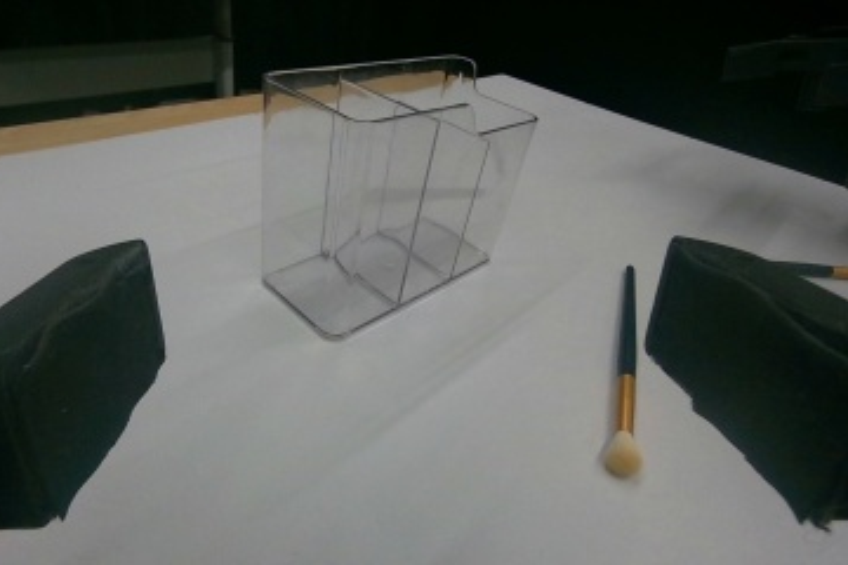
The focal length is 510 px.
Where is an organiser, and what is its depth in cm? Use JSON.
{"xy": [389, 222], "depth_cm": 21.4}
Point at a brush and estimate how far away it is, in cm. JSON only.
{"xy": [625, 363], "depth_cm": 23.6}
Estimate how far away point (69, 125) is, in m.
0.43
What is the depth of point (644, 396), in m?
0.23
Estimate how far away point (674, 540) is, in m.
0.17
